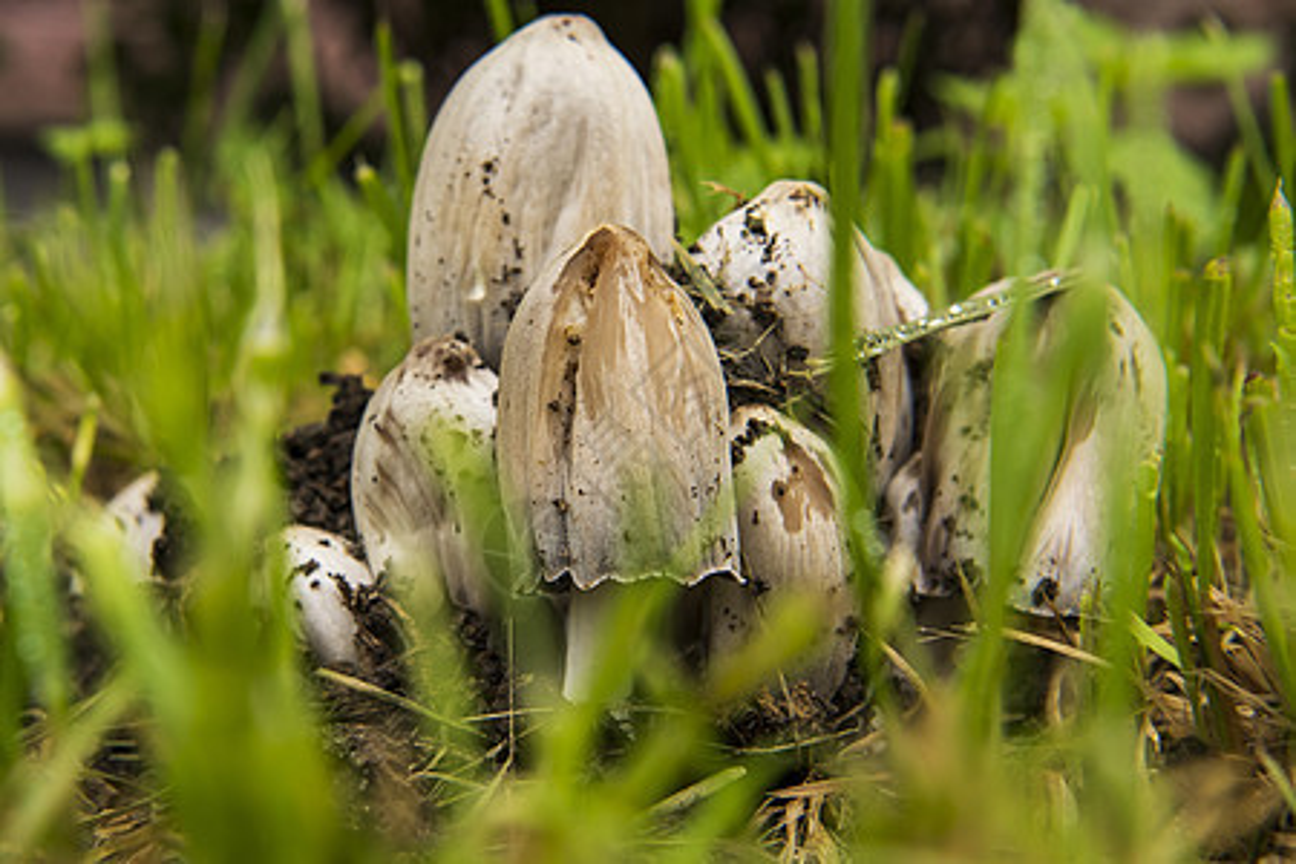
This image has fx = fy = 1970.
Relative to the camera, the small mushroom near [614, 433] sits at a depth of 32.8 centimetres.
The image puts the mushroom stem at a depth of 34.8 centimetres.
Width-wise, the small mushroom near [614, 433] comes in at 3.8 centimetres.
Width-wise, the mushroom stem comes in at 0.8 centimetres.
